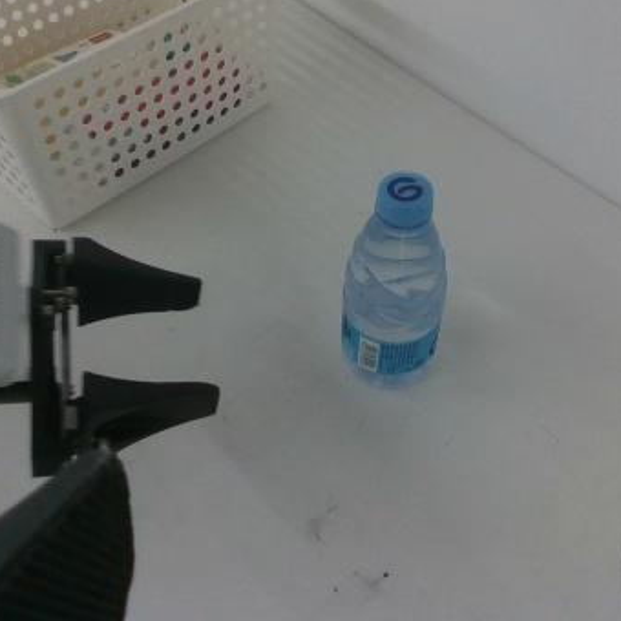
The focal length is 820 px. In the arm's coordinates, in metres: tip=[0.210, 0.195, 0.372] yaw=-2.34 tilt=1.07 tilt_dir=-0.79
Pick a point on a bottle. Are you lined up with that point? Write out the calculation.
Bottle: pixel (395, 302)
Spot straight below the gripper: below the picture
Offset right in the picture ≈ 0.034 m
Offset up in the picture ≈ 0.263 m
Picture right, in the arm's axes = (cos(yaw), sin(yaw)) = (cos(-2.34), sin(-2.34)) = (-0.696, -0.718)
Picture up, in the arm's axes = (-sin(yaw), cos(yaw)) = (0.718, -0.696)
Move = offset right × picture right + offset up × picture up = 0.034 × (-0.696, -0.718) + 0.263 × (0.718, -0.696) = (0.165, -0.207) m
Target = tip + move = (0.210, 0.195) + (0.165, -0.207) = (0.375, -0.012) m
Distance to move = √(0.165² + (-0.207)²) = 0.265 m
Lined up (within 0.02 m)? 0.265 ≥ 0.02, so no
